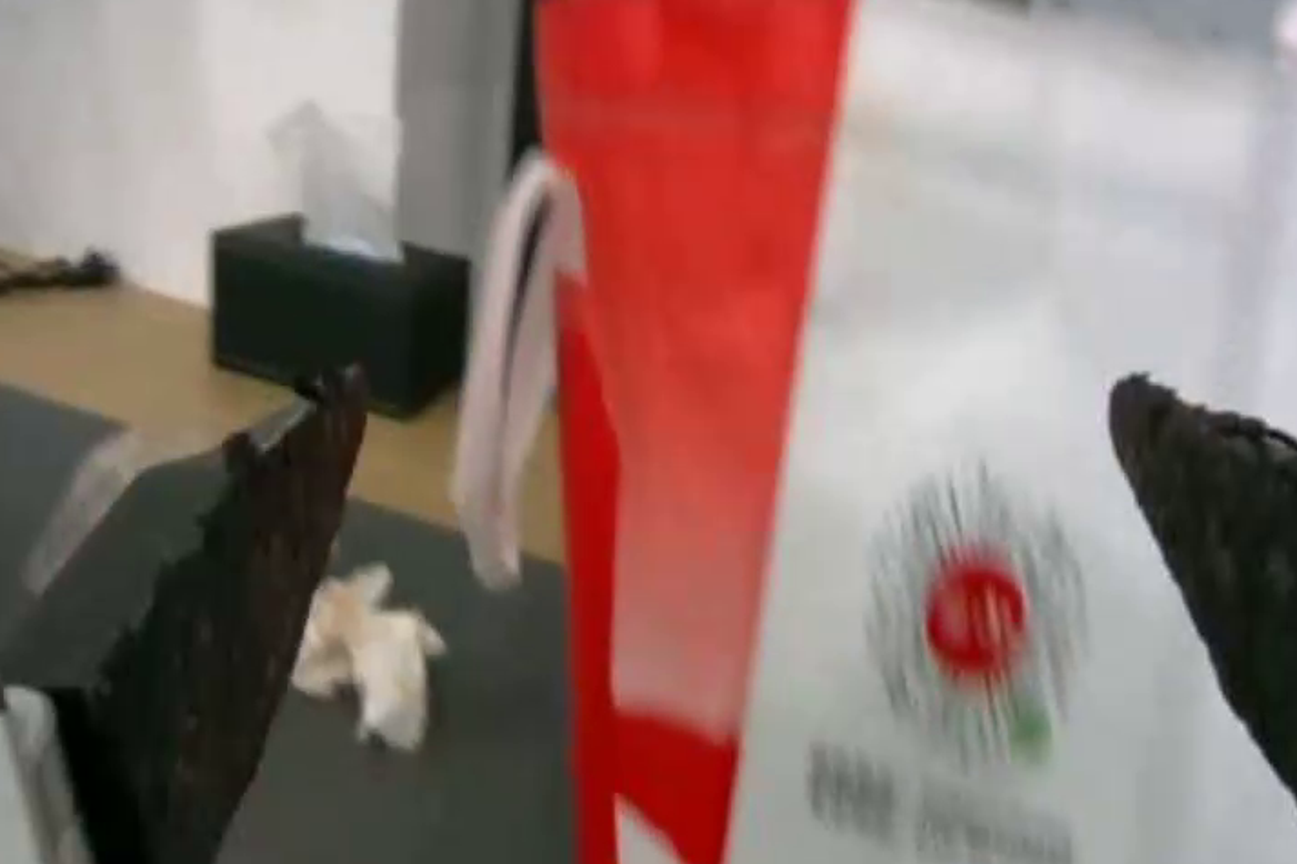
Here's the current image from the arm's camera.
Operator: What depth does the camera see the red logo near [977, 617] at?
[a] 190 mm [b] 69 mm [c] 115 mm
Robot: a
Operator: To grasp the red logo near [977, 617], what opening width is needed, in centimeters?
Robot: 2.1 cm
